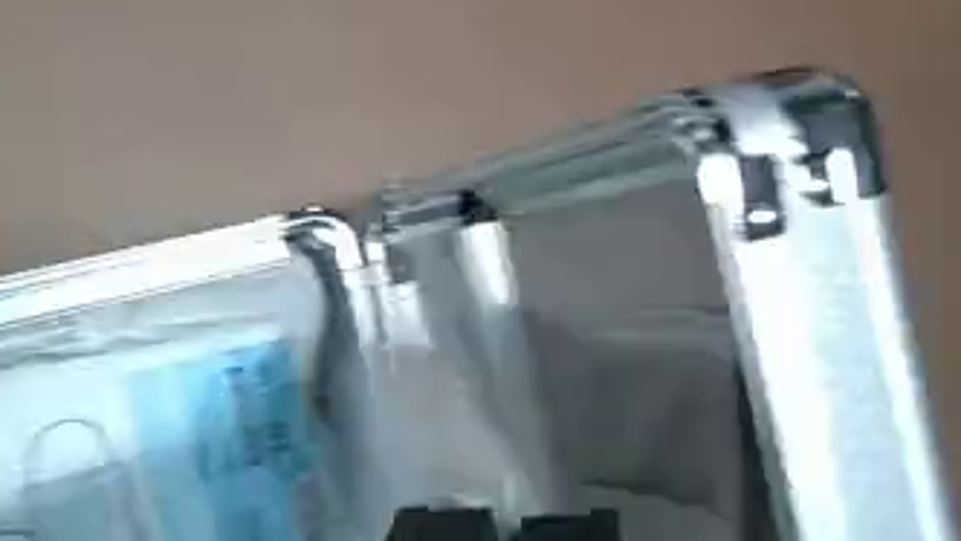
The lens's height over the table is 42.5 cm.
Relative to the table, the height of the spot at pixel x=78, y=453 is 9.8 cm.
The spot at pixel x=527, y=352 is 13.5 cm above the table.
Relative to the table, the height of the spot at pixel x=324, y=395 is 9.7 cm.
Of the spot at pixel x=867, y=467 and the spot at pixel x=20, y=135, the spot at pixel x=867, y=467 is higher.
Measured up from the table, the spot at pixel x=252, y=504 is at 9.9 cm.
